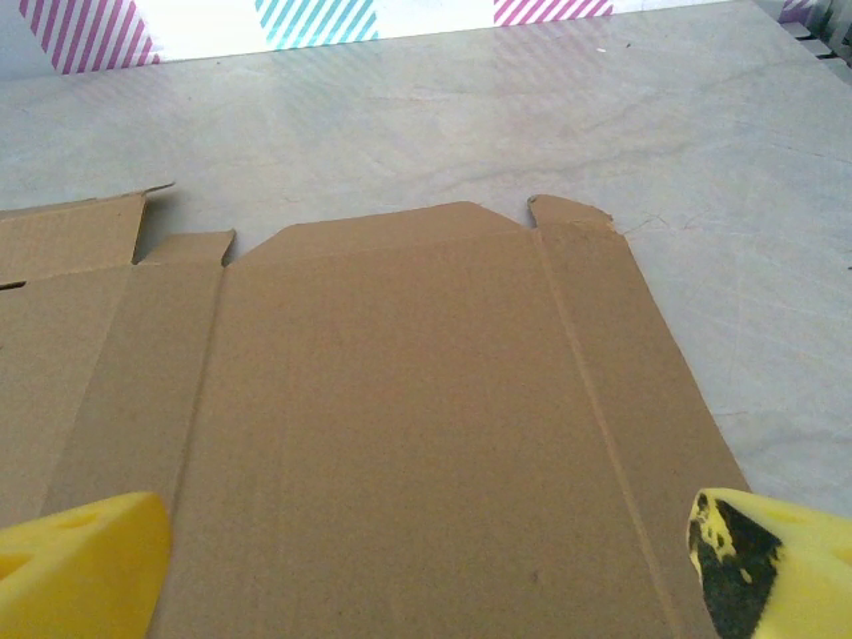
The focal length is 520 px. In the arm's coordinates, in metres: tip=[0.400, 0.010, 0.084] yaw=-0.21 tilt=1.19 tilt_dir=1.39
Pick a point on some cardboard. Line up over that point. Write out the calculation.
Cardboard: pixel (427, 422)
Going straight down, the gripper lands at: (447, 616)
Error right in the picture: about -0.005 m
Error up in the picture: about 0.061 m
Picture right, in the arm's axes = (cos(yaw), sin(yaw)) = (cos(-0.21), sin(-0.21)) = (0.978, -0.208)
Picture up, in the arm's axes = (-sin(yaw), cos(yaw)) = (0.208, 0.978)
Move = error right * picture right + error up * picture up = -0.005 * (0.978, -0.208) + 0.061 * (0.208, 0.978) = (0.008, 0.061) m
Target = tip + move = (0.400, 0.010) + (0.008, 0.061) = (0.408, 0.071) m
Length of the move = sqrt(0.008^2 + 0.061^2) = 0.062 m
Lined up to begin with (within 0.02 m)? 0.062 >= 0.02, so no
